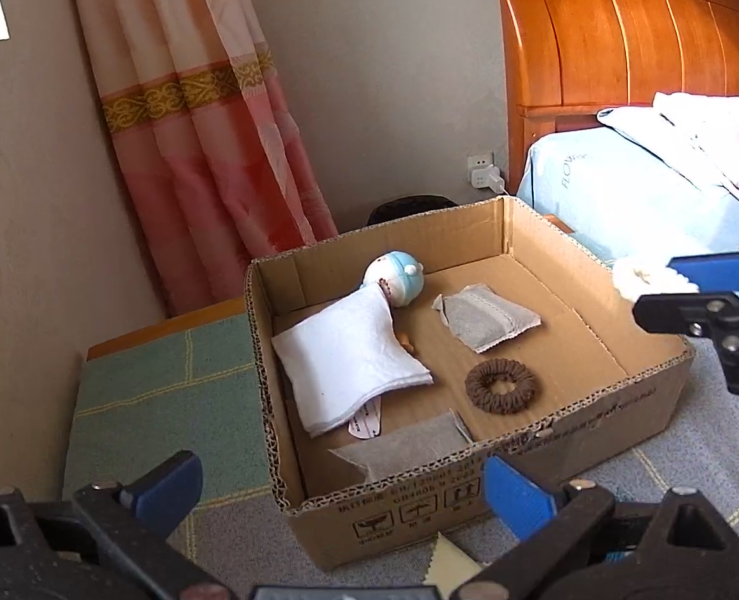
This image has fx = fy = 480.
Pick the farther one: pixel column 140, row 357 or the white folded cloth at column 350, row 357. pixel column 140, row 357
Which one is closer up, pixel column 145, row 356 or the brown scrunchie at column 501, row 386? the brown scrunchie at column 501, row 386
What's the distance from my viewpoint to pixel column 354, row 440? approx. 29.1 cm
